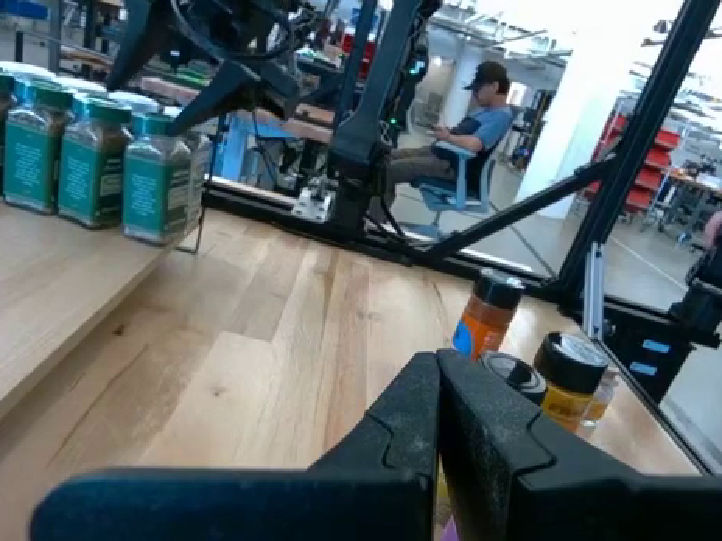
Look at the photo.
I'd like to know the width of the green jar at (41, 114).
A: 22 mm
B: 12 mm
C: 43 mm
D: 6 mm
C
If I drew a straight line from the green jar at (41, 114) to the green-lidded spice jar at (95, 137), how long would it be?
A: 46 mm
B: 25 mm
A
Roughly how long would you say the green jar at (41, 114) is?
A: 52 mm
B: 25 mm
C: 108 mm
C
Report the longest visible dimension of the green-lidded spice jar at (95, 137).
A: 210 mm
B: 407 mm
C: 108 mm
C
